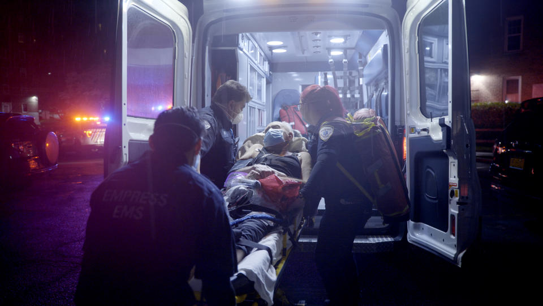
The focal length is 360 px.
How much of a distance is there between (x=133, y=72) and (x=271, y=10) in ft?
5.14

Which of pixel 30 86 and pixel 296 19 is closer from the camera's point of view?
pixel 296 19

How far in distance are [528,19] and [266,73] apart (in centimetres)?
2367

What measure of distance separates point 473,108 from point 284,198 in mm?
25078

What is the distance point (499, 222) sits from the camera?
5891 mm

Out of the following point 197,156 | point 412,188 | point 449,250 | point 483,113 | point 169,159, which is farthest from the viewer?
point 483,113

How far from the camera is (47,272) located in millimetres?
3803

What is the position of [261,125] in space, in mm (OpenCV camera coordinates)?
(-242, -671, 8719)

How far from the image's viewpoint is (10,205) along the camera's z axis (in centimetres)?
668

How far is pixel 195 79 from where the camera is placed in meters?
3.96

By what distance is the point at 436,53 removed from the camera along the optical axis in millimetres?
3416

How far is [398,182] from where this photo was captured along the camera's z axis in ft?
8.28

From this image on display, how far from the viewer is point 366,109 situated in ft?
13.9

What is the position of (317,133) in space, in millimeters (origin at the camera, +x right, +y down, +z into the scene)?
(370, -159, 2896)

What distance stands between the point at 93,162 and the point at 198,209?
12.9 meters

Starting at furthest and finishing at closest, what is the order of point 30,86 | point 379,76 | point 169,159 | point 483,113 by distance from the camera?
point 30,86 > point 483,113 > point 379,76 > point 169,159

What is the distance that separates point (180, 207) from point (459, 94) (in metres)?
2.15

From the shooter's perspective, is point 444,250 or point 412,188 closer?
point 444,250

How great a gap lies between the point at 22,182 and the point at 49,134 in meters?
1.08

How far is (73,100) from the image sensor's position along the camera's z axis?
24.4m

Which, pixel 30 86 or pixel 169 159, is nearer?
pixel 169 159

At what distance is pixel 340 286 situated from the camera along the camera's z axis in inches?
103

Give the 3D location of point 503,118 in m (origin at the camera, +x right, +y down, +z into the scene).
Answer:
(14.96, -2.21, 23.03)
